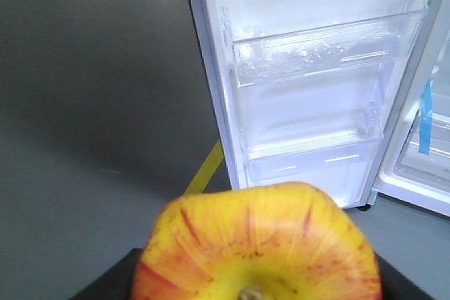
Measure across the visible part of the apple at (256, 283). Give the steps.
Actual size ≈ 5.9 cm
Edge pixels: (133, 283), (380, 283)
Apparent size = 380 − 133 = 247 px
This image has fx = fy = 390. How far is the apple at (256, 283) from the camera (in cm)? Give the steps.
Distance from the camera = focal length × actual size / apparent size = 390 × 5.9 / 247 = 9.3 cm
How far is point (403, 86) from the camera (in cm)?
75.5
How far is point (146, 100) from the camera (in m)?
1.55
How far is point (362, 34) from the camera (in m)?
0.57
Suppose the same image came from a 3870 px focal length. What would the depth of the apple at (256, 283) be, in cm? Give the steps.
Distance from the camera = focal length × actual size / apparent size = 3870 × 5.9 / 247 = 92.4 cm
